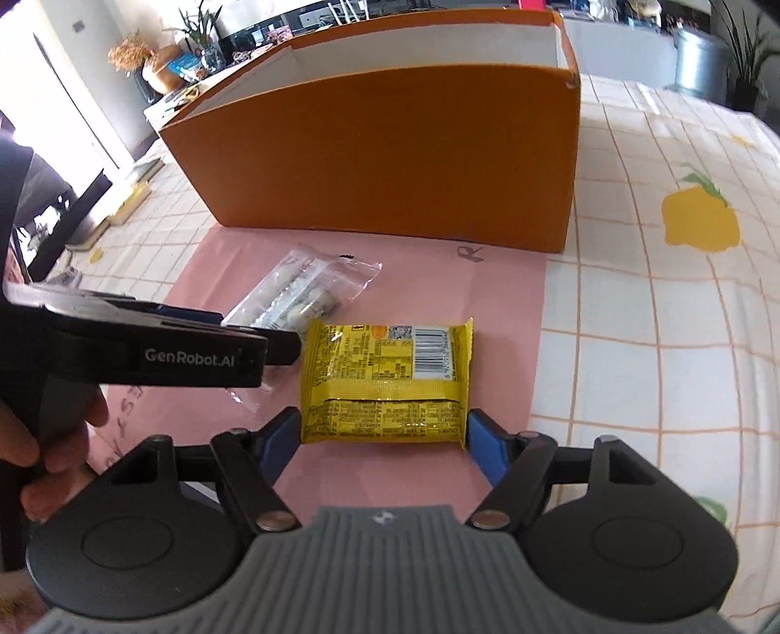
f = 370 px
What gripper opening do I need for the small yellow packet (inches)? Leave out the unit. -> 2.6
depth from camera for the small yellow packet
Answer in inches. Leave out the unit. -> 5.6
